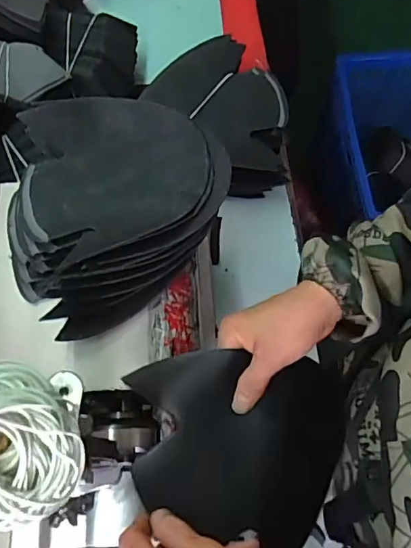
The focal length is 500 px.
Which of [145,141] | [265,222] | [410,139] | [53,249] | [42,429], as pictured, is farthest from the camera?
[410,139]

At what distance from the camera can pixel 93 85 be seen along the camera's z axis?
0.654 m

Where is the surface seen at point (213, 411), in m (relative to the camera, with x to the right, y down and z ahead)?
(0.007, 0.114, 0.418)

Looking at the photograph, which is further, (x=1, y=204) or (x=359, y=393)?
(x=1, y=204)

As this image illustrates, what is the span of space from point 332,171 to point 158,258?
1.041 metres

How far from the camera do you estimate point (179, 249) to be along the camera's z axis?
0.443 m

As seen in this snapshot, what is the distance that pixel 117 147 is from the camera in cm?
48.2

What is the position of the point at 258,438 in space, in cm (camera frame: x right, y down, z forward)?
(4.5, 13.7, 42.4)

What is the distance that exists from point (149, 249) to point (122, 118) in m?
0.148

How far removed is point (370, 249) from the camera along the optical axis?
0.395m

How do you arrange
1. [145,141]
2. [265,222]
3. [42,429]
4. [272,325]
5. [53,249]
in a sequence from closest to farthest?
[42,429] < [272,325] < [53,249] < [145,141] < [265,222]

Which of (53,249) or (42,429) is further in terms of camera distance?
(53,249)

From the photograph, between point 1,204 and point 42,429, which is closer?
point 42,429

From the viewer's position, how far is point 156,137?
0.485m

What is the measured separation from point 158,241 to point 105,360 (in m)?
0.119

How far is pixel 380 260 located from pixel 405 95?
1.098m

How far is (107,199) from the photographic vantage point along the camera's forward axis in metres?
0.459

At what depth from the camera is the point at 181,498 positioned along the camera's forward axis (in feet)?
1.318

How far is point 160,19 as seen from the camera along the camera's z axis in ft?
2.640

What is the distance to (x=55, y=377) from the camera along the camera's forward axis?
0.443 m

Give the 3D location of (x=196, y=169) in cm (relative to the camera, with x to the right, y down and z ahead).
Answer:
(-0.9, -10.0, 47.3)

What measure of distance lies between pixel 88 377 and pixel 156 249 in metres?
0.130

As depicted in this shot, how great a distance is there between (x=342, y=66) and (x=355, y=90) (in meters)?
0.080
